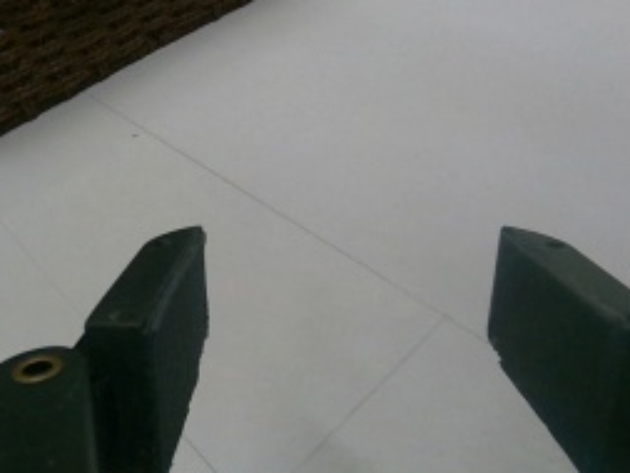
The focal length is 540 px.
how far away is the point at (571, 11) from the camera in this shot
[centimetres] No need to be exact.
~33 cm

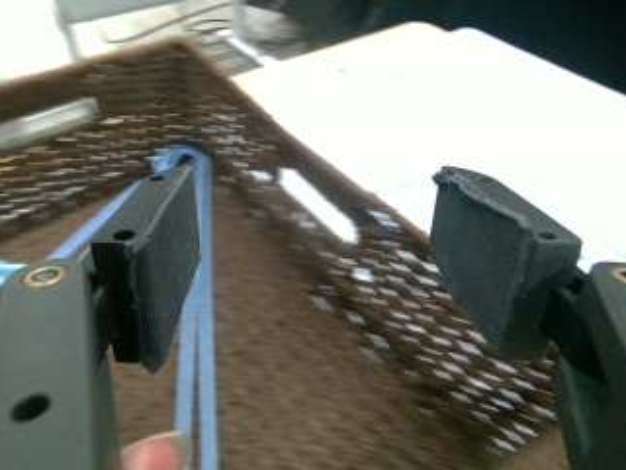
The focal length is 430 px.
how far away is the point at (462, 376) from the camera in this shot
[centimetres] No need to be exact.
~24 cm

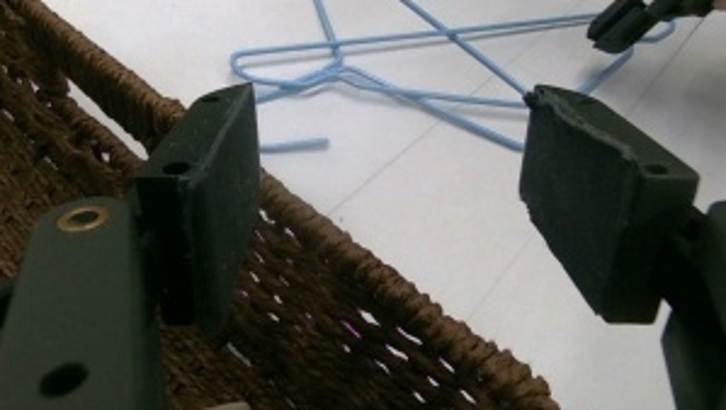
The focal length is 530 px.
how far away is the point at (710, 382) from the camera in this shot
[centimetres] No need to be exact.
~7 cm

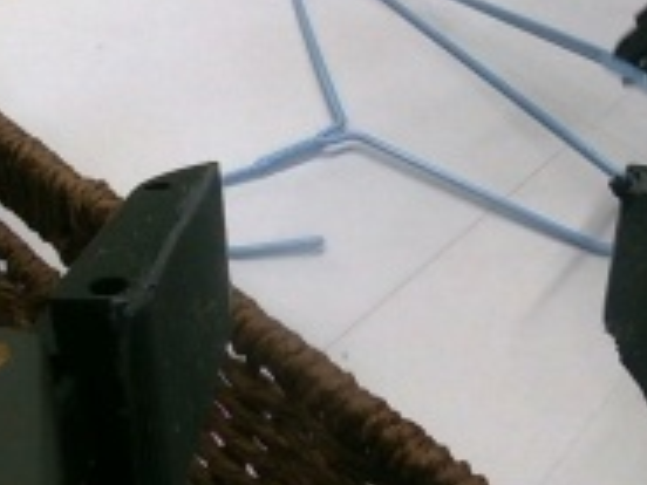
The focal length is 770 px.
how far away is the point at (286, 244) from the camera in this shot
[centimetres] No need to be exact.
~32 cm

